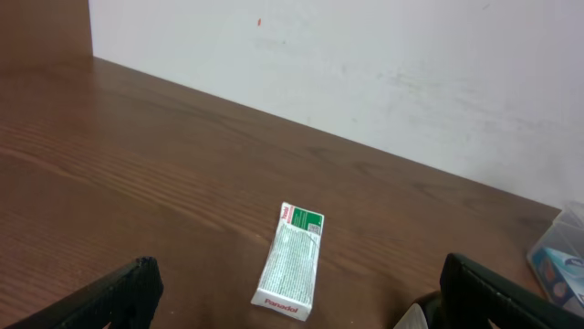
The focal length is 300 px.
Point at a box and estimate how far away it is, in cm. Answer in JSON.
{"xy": [285, 292], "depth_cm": 25.0}
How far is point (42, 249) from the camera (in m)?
0.254
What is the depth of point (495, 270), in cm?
38.6
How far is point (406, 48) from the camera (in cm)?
51.4
